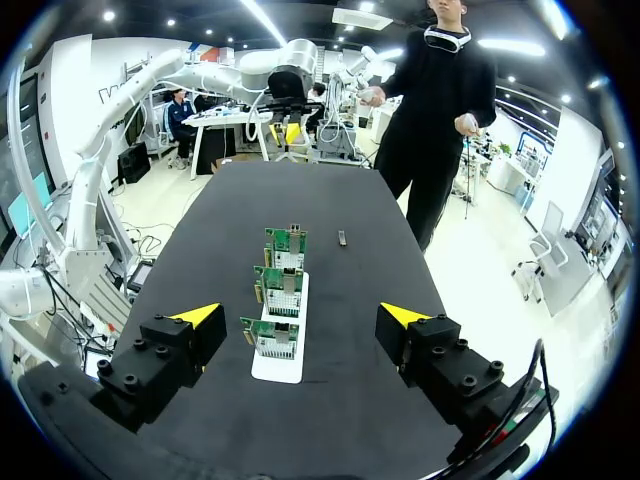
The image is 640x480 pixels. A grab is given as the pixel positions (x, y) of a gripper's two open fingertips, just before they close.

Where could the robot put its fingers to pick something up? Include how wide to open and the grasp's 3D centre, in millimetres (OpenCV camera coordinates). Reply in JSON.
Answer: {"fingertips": [[239, 324], [306, 339]], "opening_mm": 81, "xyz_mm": [-42, 114, 223]}

